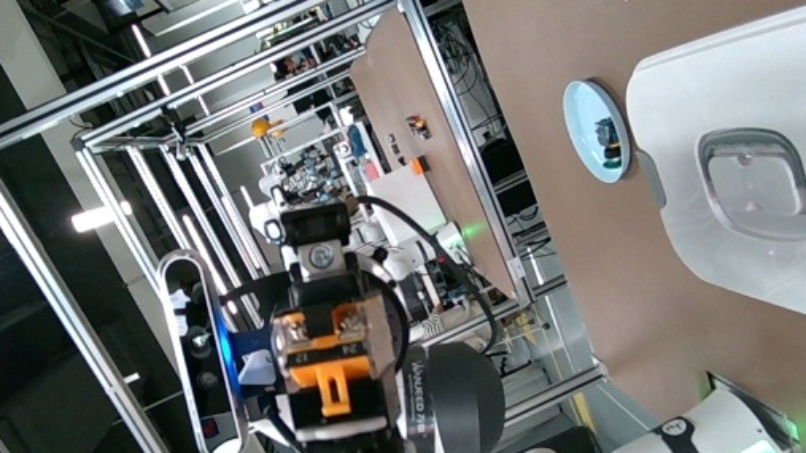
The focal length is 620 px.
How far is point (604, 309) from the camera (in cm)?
146.8
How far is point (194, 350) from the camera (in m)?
0.357
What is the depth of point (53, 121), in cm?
141.1
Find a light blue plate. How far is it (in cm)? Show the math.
Location: (587, 100)
Edges: (578, 81), (616, 181)
Size in the image = sqrt((616 - 578)^2 + (181 - 81)^2) = 107 px
Physical size: about 17.9 cm
Depth = focal length * physical size / size in the image = 620 * 17.9 / 107 = 103.7 cm
